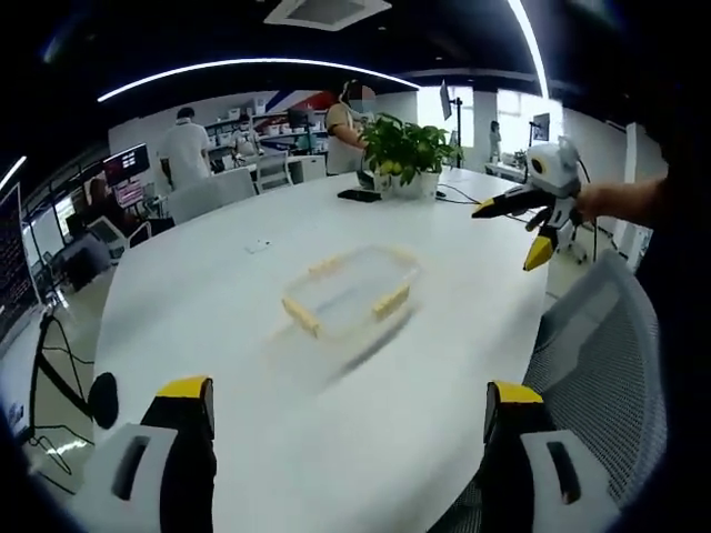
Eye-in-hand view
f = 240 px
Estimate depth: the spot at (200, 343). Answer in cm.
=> 29.0 cm.
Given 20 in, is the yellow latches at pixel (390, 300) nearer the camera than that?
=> Yes.
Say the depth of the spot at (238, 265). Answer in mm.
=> 477 mm.
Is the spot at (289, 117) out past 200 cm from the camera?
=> Yes.
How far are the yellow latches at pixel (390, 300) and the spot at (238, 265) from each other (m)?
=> 0.366 m.
